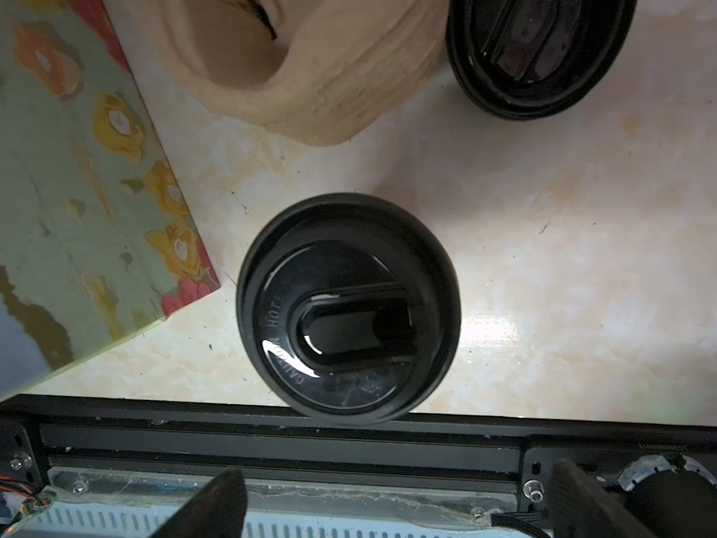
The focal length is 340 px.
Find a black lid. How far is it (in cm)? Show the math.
Position in the image: (346, 285)
Edges: (348, 193), (348, 423)
Span in the image = 423 - 193 = 230 px
Real span ≈ 8.0 cm
Depth = focal length * real span / span in the image = 340 * 8.0 / 230 = 11.8 cm
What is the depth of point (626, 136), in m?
0.21
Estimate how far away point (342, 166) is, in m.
0.23
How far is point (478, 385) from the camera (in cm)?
25.4
